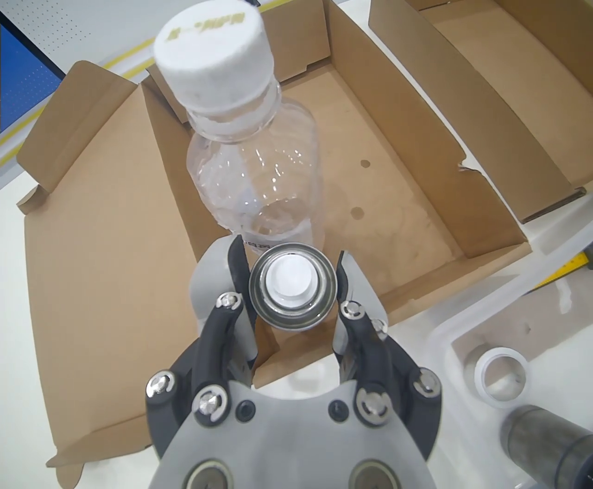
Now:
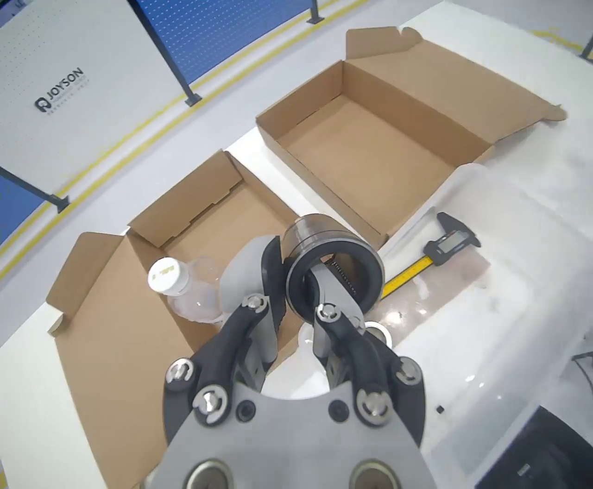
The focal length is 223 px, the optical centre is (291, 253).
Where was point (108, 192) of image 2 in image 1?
hidden
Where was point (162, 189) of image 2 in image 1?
hidden
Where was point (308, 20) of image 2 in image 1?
out of view
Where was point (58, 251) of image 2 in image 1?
hidden
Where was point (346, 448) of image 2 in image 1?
on the gripper
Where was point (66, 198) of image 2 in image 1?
hidden
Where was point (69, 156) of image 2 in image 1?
[103, 32]
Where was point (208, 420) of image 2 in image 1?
on the gripper
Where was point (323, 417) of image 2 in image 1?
on the gripper
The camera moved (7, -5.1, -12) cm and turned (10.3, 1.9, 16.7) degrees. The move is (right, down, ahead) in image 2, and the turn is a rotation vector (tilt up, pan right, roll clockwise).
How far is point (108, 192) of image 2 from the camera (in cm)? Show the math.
Same point in image 1: hidden, so can't triangulate
Estimated depth ~ 168.9 cm
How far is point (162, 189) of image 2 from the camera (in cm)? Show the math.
Same point in image 1: hidden, so can't triangulate
Estimated depth ~ 157.5 cm
